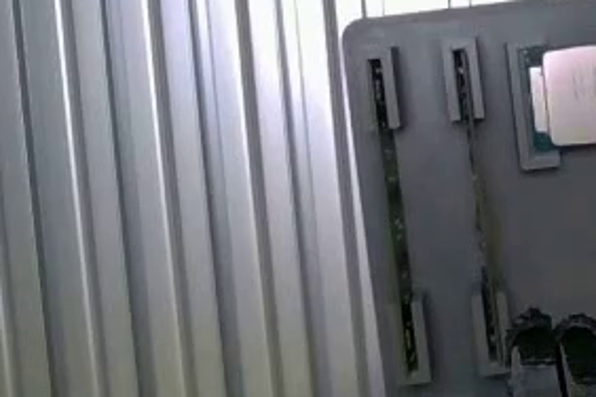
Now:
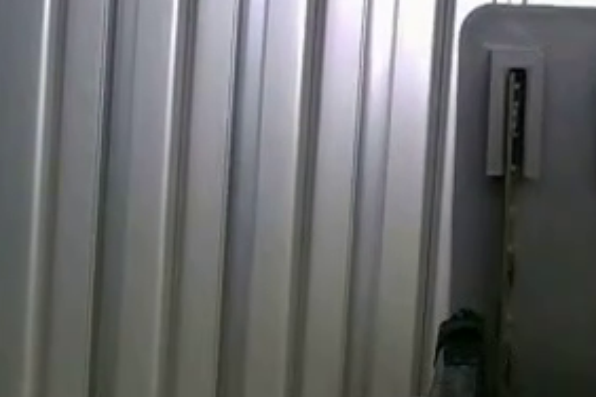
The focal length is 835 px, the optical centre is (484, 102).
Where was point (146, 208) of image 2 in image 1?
[151, 193]
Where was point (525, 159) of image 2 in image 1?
[388, 117]
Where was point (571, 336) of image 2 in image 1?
[448, 234]
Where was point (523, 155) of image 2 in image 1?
[386, 114]
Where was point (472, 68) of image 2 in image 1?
[353, 64]
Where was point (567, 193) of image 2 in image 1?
[429, 138]
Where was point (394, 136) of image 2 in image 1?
[309, 118]
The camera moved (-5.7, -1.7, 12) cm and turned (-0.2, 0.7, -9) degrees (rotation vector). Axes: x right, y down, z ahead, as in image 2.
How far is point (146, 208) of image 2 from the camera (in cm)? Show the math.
In image 1: (151, 193)
Lens distortion: small
Without the rotation = (151, 193) rotated by (0.2, -0.7, 9) degrees = (129, 136)
Shift in y = 136 - 208 = -72 px
Pixels from centre = 136 - 102 = 34 px
Depth = (focal length * move down - pixels from centre * move ahead) / shift = (835 * (-1.7) - 34 * 12) / (-72) = (-1419.5 - 408) / (-72) = -1827.5 / (-72) = 25.4 cm
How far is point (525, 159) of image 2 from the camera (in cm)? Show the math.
In image 1: (388, 117)
Lens distortion: small
Without the rotation = (388, 117) rotated by (0.2, -0.7, 9) degrees = (377, 98)
Shift in x = 377 - 525 = -148 px
Pixels from centre = 377 - 484 = -107 px
Depth = (focal length * move right - pixels from centre * move ahead) / shift = (835 * (-5.7) - (-107) * 12) / (-148) = (-4759.5 - (-1284)) / (-148) = -3475.5 / (-148) = 23.5 cm
